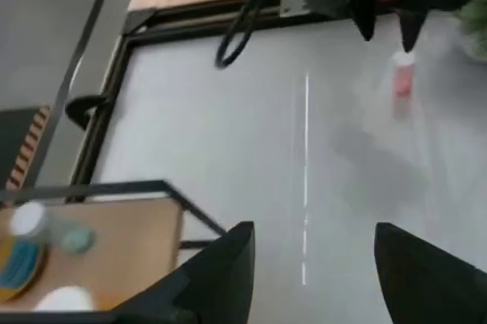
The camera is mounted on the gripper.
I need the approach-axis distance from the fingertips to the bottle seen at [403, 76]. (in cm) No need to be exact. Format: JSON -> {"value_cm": 37}
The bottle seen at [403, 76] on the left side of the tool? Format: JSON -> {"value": false}
